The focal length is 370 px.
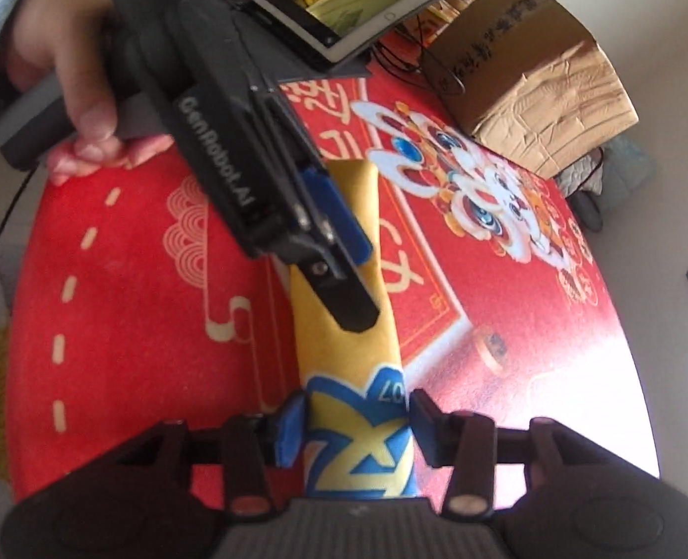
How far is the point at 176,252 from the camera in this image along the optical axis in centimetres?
17.5

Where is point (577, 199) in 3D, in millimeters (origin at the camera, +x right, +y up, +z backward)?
(822, 302, -1100)

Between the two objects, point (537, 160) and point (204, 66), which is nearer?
point (204, 66)

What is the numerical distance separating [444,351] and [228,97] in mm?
213

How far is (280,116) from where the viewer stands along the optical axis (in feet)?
0.56

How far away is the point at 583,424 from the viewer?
12.52 inches

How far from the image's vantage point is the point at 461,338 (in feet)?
0.87

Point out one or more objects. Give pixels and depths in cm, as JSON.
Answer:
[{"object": "long yellow fabric shopping bag", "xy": [347, 355], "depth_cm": 16.5}]

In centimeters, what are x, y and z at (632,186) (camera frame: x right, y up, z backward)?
(108.4, 38.3, -105.0)

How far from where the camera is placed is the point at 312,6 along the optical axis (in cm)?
33.0

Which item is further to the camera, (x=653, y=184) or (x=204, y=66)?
(x=653, y=184)

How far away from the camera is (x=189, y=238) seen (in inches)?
7.19

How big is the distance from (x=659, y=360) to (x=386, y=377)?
143.9 centimetres

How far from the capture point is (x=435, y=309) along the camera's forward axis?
26.3cm

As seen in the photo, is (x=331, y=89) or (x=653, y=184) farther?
(x=653, y=184)

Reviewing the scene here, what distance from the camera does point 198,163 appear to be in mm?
93

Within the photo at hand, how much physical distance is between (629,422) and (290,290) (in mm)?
553

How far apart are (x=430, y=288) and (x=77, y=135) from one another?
0.25 metres
